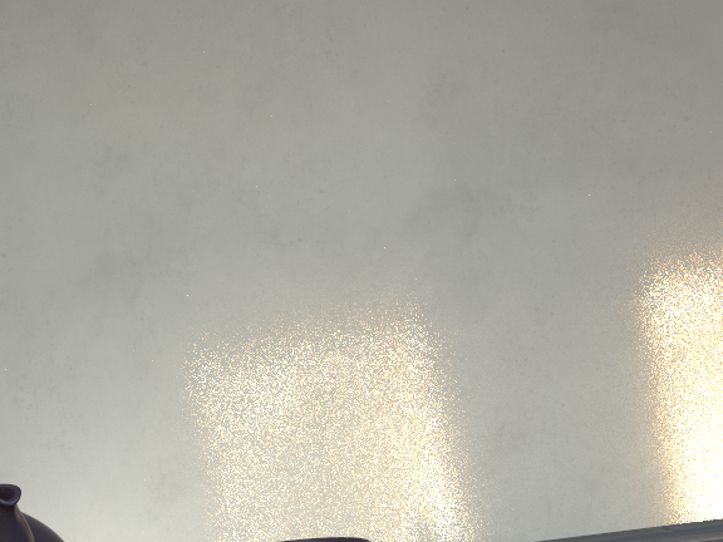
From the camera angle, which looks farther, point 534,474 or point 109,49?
point 109,49

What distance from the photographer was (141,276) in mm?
4267

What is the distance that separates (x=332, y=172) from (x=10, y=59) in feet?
4.51

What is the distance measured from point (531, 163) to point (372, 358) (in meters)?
0.90

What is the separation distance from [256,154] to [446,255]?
31.9 inches

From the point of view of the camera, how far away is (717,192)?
4.13 meters

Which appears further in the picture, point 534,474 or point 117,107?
point 117,107

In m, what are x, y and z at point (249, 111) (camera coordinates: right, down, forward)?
(-0.43, -0.61, 4.30)

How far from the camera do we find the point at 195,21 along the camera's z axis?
14.3 feet

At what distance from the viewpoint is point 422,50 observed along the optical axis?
14.0ft

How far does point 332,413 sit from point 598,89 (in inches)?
59.1

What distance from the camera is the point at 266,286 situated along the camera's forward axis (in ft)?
13.9

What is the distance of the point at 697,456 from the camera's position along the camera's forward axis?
13.3ft

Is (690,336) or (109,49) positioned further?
(109,49)

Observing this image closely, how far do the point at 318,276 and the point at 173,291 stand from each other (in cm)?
57

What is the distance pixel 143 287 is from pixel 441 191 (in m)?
1.19

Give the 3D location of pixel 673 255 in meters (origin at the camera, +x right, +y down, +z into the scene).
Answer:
(1.09, -0.04, 4.12)

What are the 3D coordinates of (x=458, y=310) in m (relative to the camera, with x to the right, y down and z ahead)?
(0.35, 0.15, 4.16)

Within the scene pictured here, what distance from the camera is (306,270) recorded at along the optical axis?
4.22 meters

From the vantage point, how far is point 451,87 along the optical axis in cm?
425

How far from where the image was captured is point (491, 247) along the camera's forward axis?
417 centimetres
